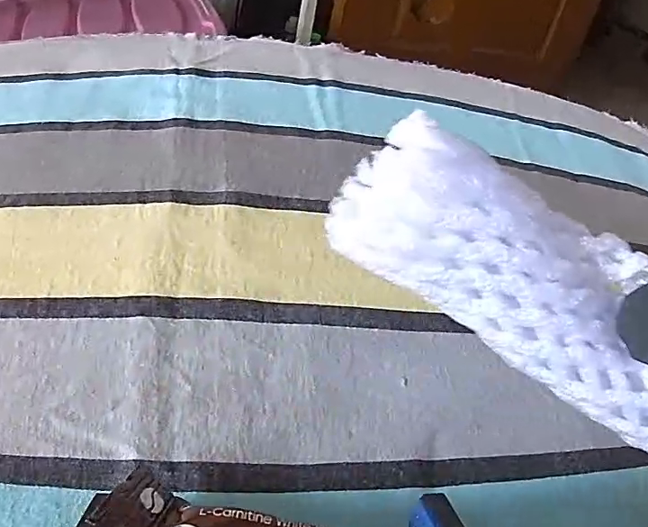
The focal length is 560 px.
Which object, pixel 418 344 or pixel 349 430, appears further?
pixel 418 344

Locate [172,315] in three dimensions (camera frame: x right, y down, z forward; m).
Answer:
(-0.044, 0.015, 0.155)

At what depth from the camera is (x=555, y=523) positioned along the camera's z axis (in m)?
0.132

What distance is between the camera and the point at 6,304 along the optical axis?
14.7 centimetres

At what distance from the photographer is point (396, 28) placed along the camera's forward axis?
1133 millimetres

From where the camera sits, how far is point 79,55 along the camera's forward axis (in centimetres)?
26.4

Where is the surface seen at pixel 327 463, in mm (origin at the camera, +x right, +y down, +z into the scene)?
(1, 50, 133)

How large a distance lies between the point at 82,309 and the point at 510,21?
4.496 feet

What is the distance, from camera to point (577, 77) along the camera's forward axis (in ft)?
6.629

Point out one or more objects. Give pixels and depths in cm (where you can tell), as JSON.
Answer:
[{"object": "net", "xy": [505, 288]}, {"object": "striped tablecloth", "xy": [100, 270], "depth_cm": 16.3}]

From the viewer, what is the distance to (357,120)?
0.257 m

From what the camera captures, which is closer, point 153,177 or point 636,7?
point 153,177

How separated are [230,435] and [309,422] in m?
0.021

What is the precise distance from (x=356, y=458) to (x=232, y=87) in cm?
19.0

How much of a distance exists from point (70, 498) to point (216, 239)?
0.097 meters

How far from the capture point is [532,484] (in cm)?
13.9

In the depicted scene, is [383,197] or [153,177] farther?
[153,177]

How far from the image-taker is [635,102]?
2.069 meters
